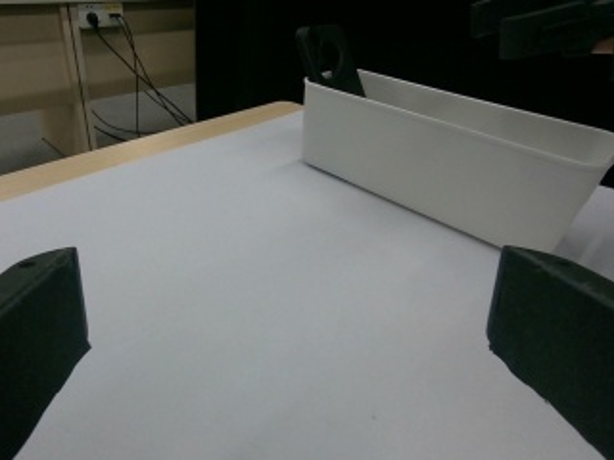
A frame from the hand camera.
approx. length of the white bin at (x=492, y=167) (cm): 25.8
